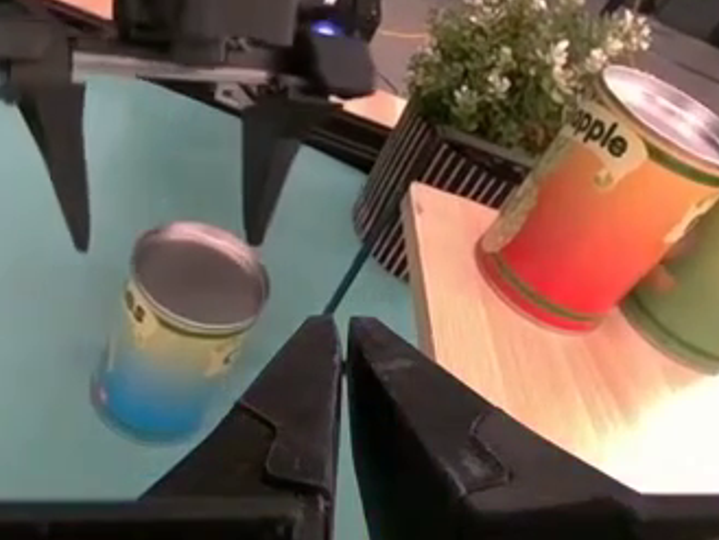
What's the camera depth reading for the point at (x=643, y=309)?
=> About 35.4 centimetres
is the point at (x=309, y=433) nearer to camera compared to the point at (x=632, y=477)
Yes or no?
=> Yes
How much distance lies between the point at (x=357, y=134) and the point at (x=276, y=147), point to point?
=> About 34.9 centimetres
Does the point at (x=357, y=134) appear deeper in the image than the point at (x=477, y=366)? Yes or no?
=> Yes
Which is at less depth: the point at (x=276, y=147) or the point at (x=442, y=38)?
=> The point at (x=276, y=147)
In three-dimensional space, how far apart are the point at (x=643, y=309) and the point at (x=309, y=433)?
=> About 31.7 centimetres
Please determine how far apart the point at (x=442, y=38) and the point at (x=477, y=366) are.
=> About 27.9 centimetres
